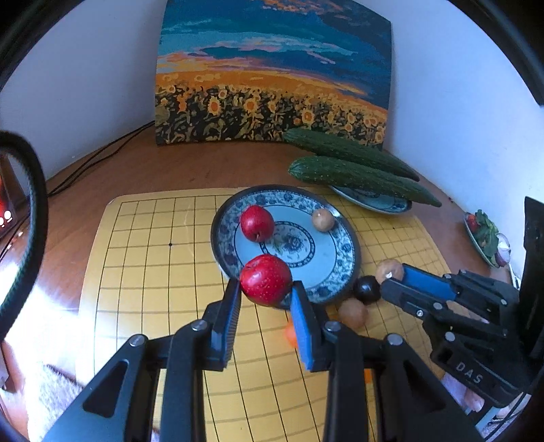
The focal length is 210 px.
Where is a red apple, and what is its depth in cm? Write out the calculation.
Pixel: (265, 278)
Opposite edges: (248, 297), (284, 262)
Apparent size = sqrt((284 - 248)^2 + (297 - 262)^2) = 50 px
Physical size ≈ 2.8 cm
Distance from the camera = focal length * physical size / apparent size = 210 * 2.8 / 50 = 11.8 cm
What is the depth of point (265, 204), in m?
0.233
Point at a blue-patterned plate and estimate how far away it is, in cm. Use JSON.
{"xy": [325, 261], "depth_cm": 19.6}
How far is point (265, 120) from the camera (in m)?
0.333
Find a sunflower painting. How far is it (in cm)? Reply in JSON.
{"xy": [244, 69], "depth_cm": 27.4}
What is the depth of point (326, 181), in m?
0.231
